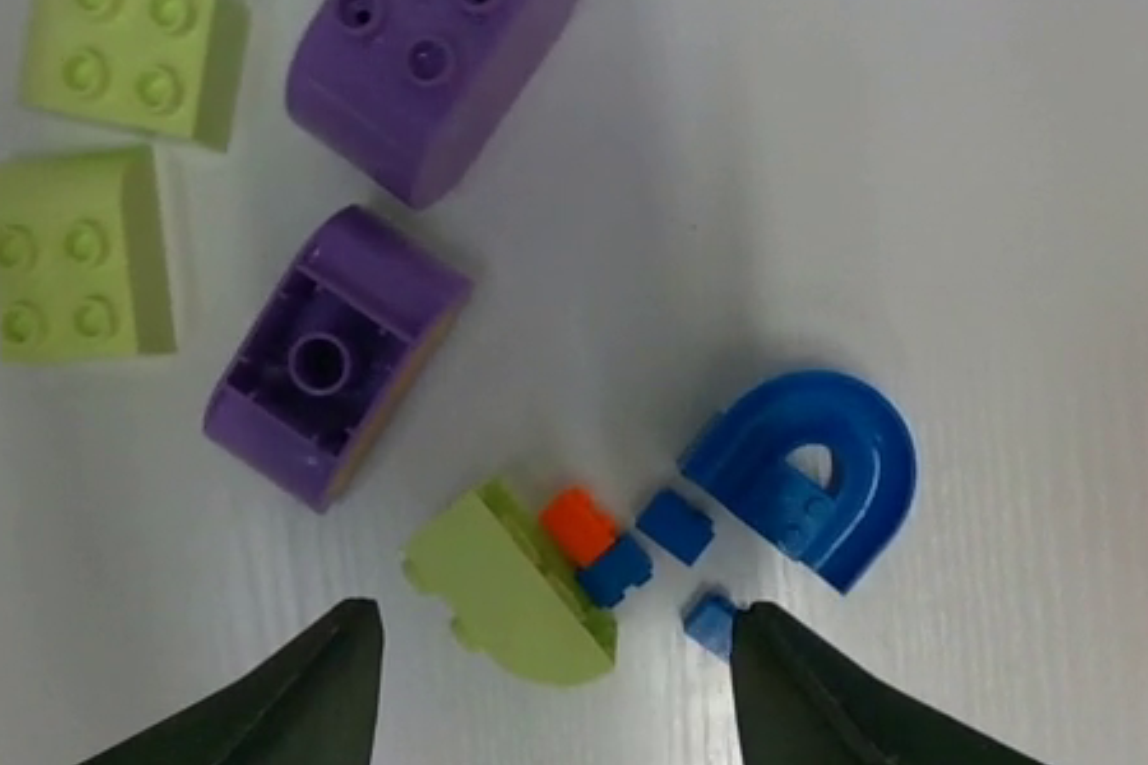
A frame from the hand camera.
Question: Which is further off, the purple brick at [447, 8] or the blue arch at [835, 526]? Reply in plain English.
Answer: Between the purple brick at [447, 8] and the blue arch at [835, 526], the one lying at greater depth is the blue arch.

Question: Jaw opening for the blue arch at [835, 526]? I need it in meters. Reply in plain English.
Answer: Measured across, the blue arch at [835, 526] comes to 0.05m.

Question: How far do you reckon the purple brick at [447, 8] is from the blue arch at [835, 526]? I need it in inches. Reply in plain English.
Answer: Between the purple brick at [447, 8] and the blue arch at [835, 526], the distance is 5in.

